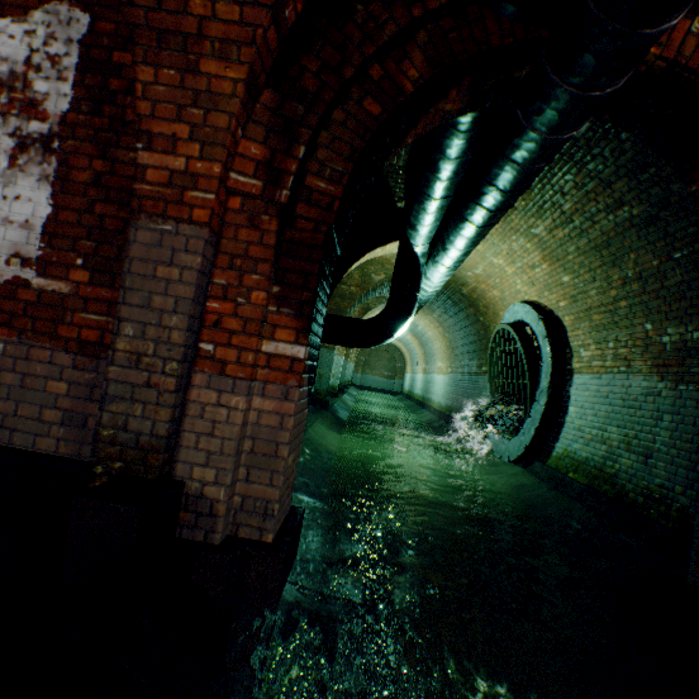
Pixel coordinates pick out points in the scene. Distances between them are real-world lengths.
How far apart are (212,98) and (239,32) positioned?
379 millimetres

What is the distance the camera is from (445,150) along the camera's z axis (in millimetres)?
4356

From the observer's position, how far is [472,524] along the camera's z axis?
5381mm

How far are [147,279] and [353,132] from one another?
161 cm

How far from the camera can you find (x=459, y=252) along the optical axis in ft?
20.7

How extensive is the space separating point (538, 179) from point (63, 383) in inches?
231

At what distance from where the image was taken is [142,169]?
2480 millimetres

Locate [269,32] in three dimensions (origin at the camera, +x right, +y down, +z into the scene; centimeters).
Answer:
(-46, -182, 239)

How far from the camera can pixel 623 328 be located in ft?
18.0

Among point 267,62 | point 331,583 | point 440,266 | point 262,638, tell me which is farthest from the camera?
point 440,266

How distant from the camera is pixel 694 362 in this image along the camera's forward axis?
4229mm

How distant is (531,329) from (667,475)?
4021 mm

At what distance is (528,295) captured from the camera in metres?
8.27

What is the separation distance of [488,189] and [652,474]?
12.4ft

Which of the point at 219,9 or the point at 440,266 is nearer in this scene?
the point at 219,9

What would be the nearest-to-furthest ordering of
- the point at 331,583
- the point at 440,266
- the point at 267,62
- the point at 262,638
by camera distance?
the point at 262,638, the point at 267,62, the point at 331,583, the point at 440,266

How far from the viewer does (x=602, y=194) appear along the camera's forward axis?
499cm

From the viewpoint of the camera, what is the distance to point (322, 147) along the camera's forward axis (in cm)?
269

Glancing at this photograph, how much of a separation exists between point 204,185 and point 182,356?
1.03 meters

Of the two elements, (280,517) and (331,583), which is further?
(331,583)

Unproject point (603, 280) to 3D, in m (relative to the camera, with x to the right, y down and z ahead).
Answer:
(3.71, -1.00, 5.82)

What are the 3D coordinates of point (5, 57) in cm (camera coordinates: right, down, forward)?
(-228, -193, 280)
